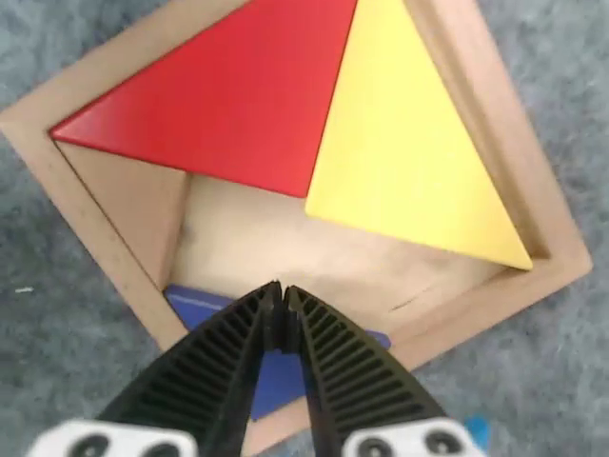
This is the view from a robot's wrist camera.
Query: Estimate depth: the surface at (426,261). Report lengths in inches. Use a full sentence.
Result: The camera is separated from the surface at (426,261) by 5.1 inches.
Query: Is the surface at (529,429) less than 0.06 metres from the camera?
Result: no
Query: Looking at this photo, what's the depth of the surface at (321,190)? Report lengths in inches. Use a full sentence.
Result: The surface at (321,190) lies at roughly 4.6 inches from the camera.
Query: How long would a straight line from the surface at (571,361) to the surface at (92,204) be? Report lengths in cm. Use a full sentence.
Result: The distance from the surface at (571,361) to the surface at (92,204) is 15.5 centimetres.
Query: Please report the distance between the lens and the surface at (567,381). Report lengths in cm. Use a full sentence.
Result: Measured from the camera, the surface at (567,381) is 14.4 centimetres away.
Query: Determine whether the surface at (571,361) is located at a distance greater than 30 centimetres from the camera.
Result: no
